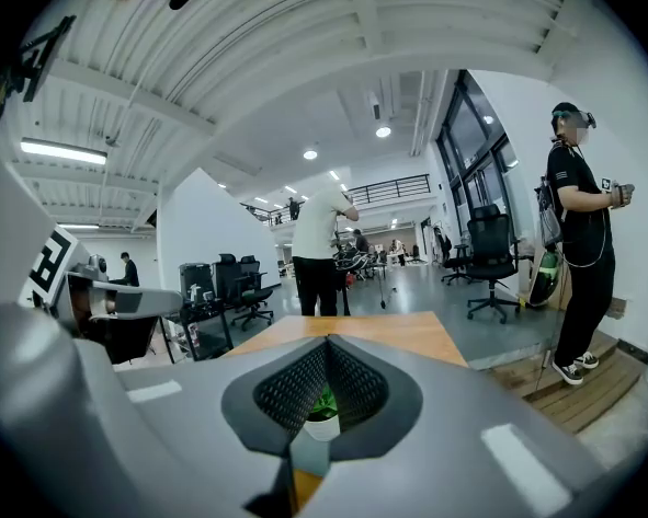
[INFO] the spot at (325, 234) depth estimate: 1.4 meters.
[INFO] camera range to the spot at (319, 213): 1.3 meters.
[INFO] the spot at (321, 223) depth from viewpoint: 1.4 meters.
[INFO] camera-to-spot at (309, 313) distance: 1.6 meters.
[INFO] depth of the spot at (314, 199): 1.4 meters.
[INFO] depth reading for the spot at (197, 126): 1.2 meters.
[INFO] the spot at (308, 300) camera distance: 1.5 meters.
